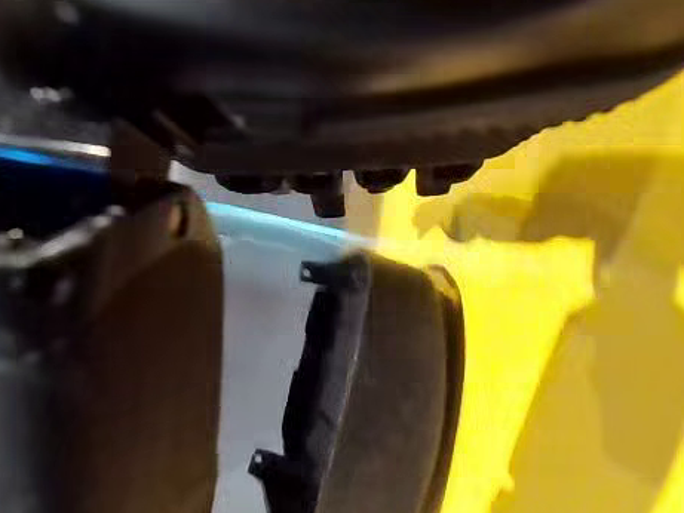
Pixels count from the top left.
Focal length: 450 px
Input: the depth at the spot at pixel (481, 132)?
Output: 2.7 inches
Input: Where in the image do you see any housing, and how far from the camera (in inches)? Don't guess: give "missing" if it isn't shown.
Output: (367, 427), 6.1 inches
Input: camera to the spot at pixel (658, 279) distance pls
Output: 4.2 inches
